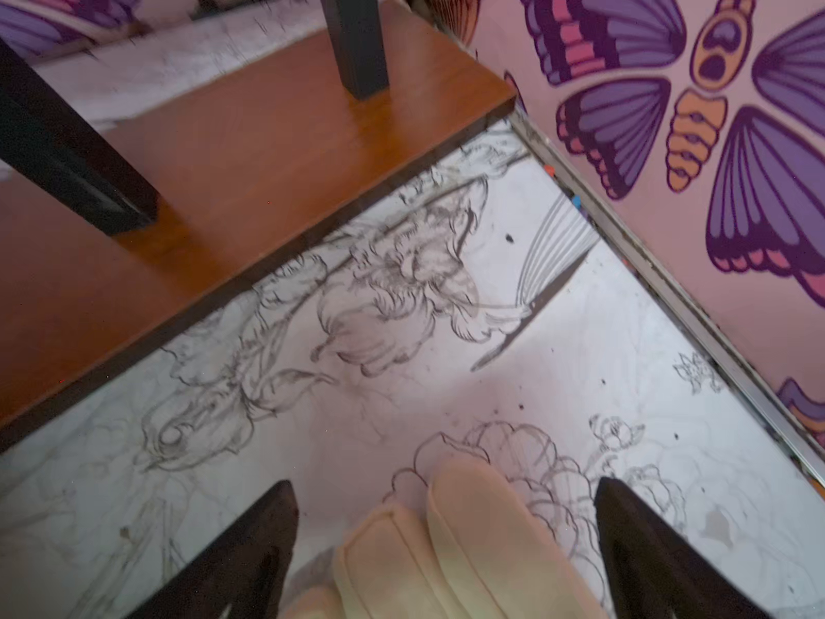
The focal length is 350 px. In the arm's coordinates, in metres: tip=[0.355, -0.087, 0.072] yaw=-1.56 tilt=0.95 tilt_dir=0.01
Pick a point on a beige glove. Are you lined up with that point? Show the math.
Beige glove: pixel (477, 547)
Where the gripper would land if lowered straight down: (450, 502)
Error right in the picture ≈ 0.010 m
Error up in the picture ≈ -0.013 m
Picture right, in the arm's axes = (cos(yaw), sin(yaw)) = (cos(-1.56), sin(-1.56)) = (0.011, -1.000)
Picture up, in the arm's axes = (-sin(yaw), cos(yaw)) = (1.000, 0.011)
Move = error right × picture right + error up × picture up = 0.010 × (0.011, -1.000) + (-0.013) × (1.000, 0.011) = (-0.013, -0.010) m
Goal = tip + move = (0.355, -0.087) + (-0.013, -0.010) = (0.342, -0.097) m
Distance to move = √((-0.013)² + (-0.010)²) = 0.016 m
Lined up (within 0.02 m)? 0.016 < 0.02, so yes
